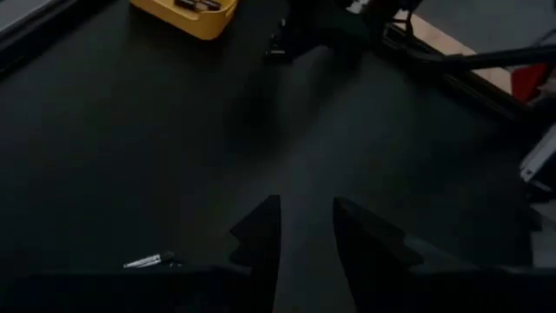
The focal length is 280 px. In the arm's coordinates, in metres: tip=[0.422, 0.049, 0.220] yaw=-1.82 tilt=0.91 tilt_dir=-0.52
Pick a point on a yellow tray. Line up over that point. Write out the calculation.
Yellow tray: pixel (203, 24)
Spot straight below the gripper: (222, 276)
Error right in the image ≈ -0.066 m
Error up in the image ≈ 0.306 m
Image right, in the arm's axes = (cos(yaw), sin(yaw)) = (cos(-1.82), sin(-1.82)) = (-0.247, -0.969)
Image up, in the arm's axes = (-sin(yaw), cos(yaw)) = (0.969, -0.247)
Move = error right · image right + error up · image up = -0.066 · (-0.247, -0.969) + 0.306 · (0.969, -0.247) = (0.313, -0.012) m
Target = tip + move = (0.422, 0.049) + (0.313, -0.012) = (0.735, 0.037) m
Distance to move = √(0.313² + (-0.012)²) = 0.313 m
Lined up before the move (within 0.02 m)? 0.313 ≥ 0.02, so no
